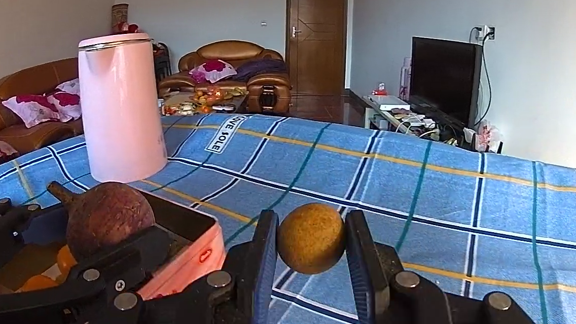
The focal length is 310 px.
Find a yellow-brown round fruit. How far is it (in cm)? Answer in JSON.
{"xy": [312, 232], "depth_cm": 10.5}
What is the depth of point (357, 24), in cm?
406.0
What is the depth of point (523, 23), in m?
1.158
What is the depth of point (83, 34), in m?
3.042
